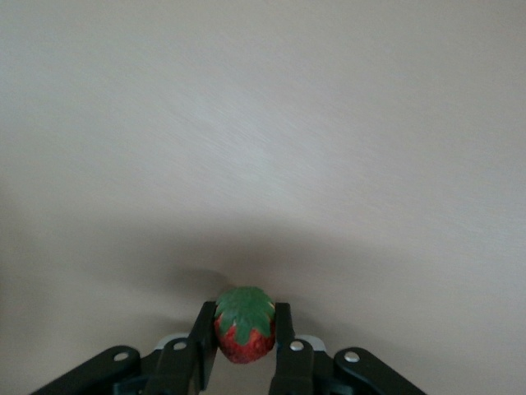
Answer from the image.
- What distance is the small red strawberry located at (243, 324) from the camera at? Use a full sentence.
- The small red strawberry located at (243, 324) is at a depth of 130 mm.
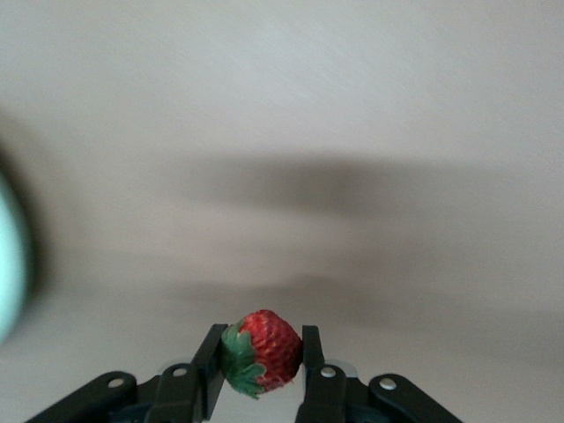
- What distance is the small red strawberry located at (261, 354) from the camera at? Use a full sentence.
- The small red strawberry located at (261, 354) is at a depth of 133 mm.
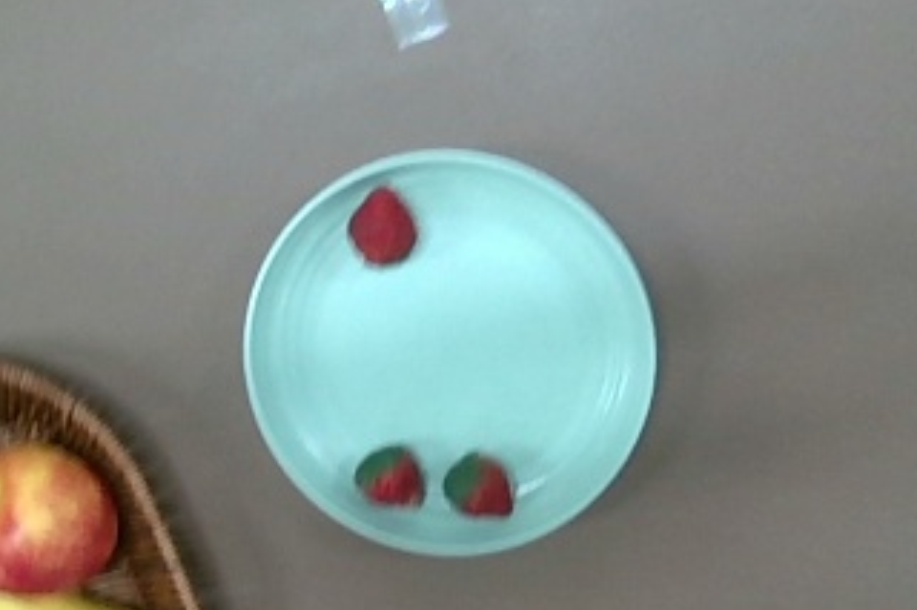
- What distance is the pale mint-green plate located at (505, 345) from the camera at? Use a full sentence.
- The pale mint-green plate located at (505, 345) is at a depth of 553 mm.
